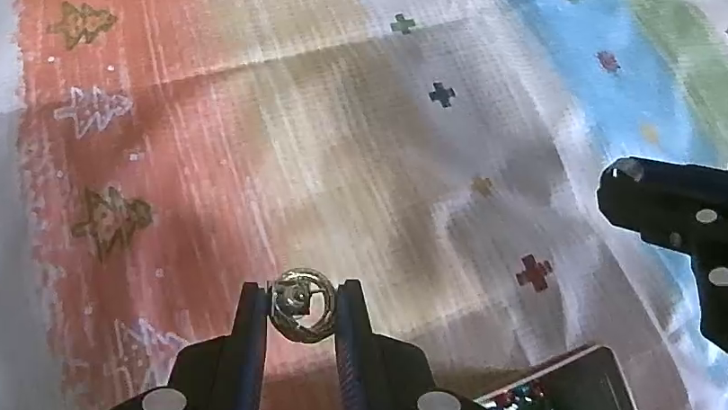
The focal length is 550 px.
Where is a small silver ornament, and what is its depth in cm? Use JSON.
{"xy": [306, 303], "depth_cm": 12.3}
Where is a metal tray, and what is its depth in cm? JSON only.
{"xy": [618, 388], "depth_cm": 17.5}
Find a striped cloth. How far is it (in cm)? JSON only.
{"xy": [200, 4], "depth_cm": 32.7}
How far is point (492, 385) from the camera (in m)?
0.233
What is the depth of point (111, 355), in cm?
22.2
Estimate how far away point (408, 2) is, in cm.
34.0
